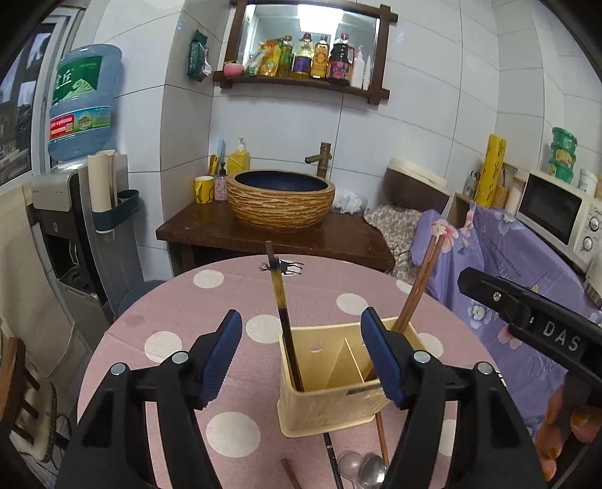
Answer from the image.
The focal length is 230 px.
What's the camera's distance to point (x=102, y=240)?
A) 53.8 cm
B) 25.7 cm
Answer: A)
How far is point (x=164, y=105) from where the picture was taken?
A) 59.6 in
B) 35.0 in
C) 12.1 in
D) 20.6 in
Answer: D)
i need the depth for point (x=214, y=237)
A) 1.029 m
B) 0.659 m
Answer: B)
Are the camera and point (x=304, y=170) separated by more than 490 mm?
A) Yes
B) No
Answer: A)
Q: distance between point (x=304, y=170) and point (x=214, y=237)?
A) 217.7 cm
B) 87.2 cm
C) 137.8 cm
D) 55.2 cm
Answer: D)
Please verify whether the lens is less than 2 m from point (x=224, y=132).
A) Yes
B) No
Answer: A)
